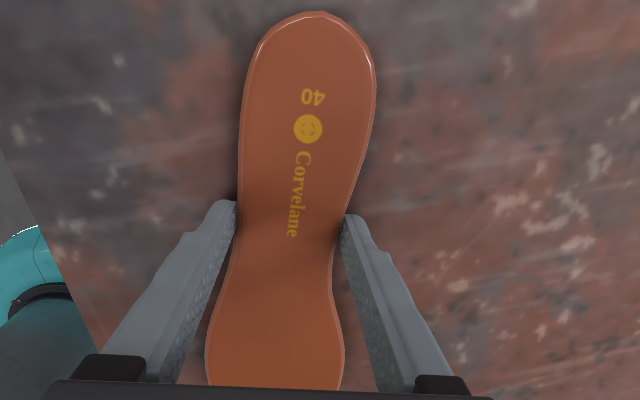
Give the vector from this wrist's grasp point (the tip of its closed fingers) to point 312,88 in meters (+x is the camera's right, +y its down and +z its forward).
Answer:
(0.013, -0.059, -0.032)

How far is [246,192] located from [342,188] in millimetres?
46

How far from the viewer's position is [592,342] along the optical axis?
0.232 m

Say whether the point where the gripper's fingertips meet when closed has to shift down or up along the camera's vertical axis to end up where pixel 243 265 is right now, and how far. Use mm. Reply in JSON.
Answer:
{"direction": "down", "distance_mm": 23}

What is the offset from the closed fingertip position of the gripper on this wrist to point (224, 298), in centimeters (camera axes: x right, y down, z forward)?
(-3.5, 4.2, 0.3)

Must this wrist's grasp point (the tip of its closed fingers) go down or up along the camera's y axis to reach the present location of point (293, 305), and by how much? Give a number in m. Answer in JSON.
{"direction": "down", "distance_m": 0.047}

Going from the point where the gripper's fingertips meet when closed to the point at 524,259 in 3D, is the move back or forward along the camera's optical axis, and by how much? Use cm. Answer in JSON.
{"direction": "forward", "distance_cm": 3.2}

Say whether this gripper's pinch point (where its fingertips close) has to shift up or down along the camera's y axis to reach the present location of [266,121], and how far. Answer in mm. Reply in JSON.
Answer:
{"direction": "up", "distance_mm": 46}

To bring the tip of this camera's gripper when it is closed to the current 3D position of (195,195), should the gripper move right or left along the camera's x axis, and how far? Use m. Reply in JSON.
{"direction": "left", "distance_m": 0.049}

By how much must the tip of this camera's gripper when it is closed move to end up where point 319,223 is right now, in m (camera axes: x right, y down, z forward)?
(0.016, 0.000, -0.008)

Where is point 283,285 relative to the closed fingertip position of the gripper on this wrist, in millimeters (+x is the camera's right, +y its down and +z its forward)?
(-4, 35, 3)

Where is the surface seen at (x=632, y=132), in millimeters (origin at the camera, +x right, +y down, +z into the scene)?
(173, -37, 174)

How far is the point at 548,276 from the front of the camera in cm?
20.6

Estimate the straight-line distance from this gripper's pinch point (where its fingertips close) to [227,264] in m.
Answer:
0.047

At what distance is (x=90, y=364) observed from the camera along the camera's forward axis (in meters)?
0.063

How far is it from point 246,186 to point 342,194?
0.046m

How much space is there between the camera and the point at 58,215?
0.527ft

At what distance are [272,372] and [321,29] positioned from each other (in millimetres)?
189

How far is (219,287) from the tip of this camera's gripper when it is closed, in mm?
61

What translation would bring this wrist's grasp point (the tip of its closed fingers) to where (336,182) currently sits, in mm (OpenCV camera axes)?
(24, -20, -15)
